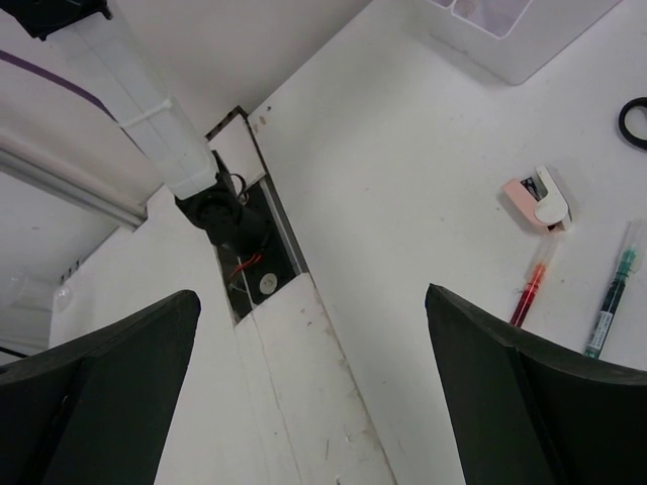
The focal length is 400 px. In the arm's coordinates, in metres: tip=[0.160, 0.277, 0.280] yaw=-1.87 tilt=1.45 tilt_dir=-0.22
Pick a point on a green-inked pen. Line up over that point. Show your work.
Green-inked pen: at (632, 252)
Going straight down, the gripper lands at: (485, 402)
Gap right in the picture: about 0.139 m
Gap up in the picture: about 0.097 m
Picture right, in the arm's axes = (cos(yaw), sin(yaw)) = (cos(-1.87), sin(-1.87)) = (-0.295, -0.956)
Picture up, in the arm's axes = (-sin(yaw), cos(yaw)) = (0.956, -0.295)
Move = gap right * picture right + gap up * picture up = 0.139 * (-0.295, -0.956) + 0.097 * (0.956, -0.295) = (0.052, -0.161) m
Goal = tip + move = (0.160, 0.277) + (0.052, -0.161) = (0.212, 0.116) m
Length of the move = sqrt(0.052^2 + (-0.161)^2) = 0.169 m
Lined up before moving (within 0.02 m)? 0.169 >= 0.02, so no
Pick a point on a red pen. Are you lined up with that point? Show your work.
Red pen: at (549, 245)
Going straight down, the gripper lands at: (485, 402)
Gap right in the picture: about 0.084 m
Gap up in the picture: about 0.123 m
Picture right, in the arm's axes = (cos(yaw), sin(yaw)) = (cos(-1.87), sin(-1.87)) = (-0.295, -0.956)
Picture up, in the arm's axes = (-sin(yaw), cos(yaw)) = (0.956, -0.295)
Move = gap right * picture right + gap up * picture up = 0.084 * (-0.295, -0.956) + 0.123 * (0.956, -0.295) = (0.093, -0.117) m
Goal = tip + move = (0.160, 0.277) + (0.093, -0.117) = (0.253, 0.160) m
Length of the move = sqrt(0.093^2 + (-0.117)^2) = 0.149 m
Lined up (within 0.02 m)? 0.149 >= 0.02, so no
